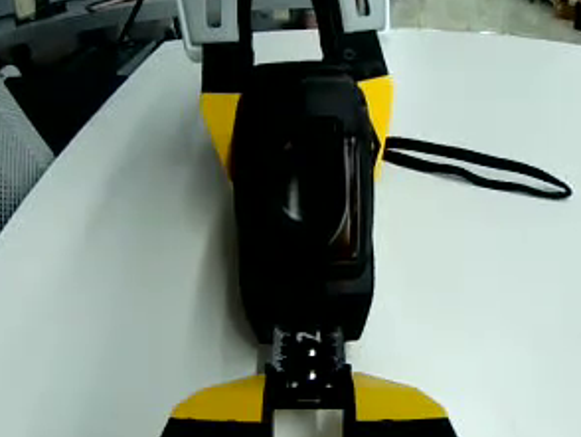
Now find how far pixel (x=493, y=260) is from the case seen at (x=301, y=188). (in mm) About 111mm.
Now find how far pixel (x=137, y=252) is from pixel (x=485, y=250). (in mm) About 170mm.
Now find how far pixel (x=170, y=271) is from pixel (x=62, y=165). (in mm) About 149mm.
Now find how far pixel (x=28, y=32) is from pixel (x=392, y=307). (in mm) About 1285mm.
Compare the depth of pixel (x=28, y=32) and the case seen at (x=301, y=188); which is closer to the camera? The case seen at (x=301, y=188) is the nearer one.
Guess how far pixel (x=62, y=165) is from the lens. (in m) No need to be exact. I'd estimate 0.27m.
